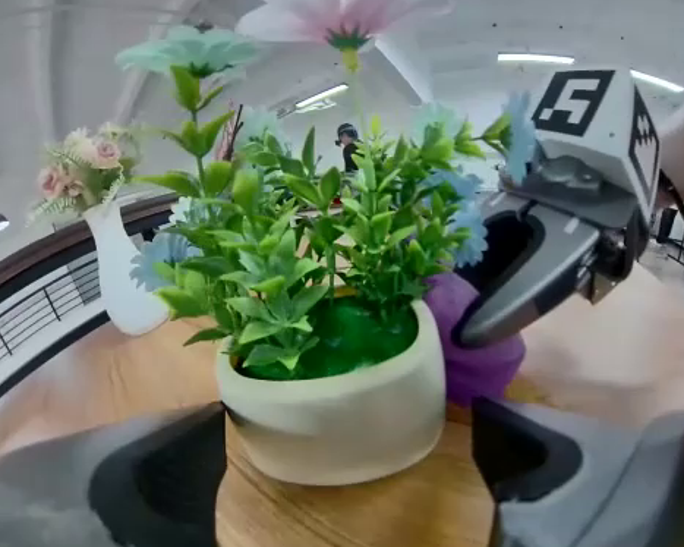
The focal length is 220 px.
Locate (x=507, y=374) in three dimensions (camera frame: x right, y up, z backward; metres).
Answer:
(0.113, -0.067, -0.120)

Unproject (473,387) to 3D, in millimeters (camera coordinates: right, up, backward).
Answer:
(87, -74, -121)

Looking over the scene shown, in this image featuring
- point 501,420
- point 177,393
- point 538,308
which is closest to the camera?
point 501,420

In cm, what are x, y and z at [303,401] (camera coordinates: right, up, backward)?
(-1.4, -4.5, -7.0)

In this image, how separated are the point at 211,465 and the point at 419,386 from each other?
0.310 feet

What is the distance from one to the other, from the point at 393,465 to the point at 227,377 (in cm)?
9.2

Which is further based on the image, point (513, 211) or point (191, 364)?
point (191, 364)

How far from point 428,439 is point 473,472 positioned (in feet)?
0.13

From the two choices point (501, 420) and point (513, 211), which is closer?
point (501, 420)

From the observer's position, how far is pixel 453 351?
12.1 cm

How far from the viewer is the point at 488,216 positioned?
0.14 m

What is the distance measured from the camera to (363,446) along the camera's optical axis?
7.6cm

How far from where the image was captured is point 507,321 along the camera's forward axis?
10.0 centimetres

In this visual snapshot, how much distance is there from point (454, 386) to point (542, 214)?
124 mm

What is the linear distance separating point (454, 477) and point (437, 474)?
10mm

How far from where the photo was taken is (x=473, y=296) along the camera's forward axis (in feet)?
0.40

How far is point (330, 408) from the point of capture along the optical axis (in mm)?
70

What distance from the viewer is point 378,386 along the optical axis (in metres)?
0.07

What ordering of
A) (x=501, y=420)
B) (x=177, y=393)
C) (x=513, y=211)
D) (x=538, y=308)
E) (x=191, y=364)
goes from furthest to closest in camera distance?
(x=191, y=364), (x=177, y=393), (x=513, y=211), (x=538, y=308), (x=501, y=420)

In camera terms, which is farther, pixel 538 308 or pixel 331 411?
pixel 538 308

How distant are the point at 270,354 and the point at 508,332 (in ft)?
0.42

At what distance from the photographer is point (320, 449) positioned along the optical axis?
7.4 centimetres

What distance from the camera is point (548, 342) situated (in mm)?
155
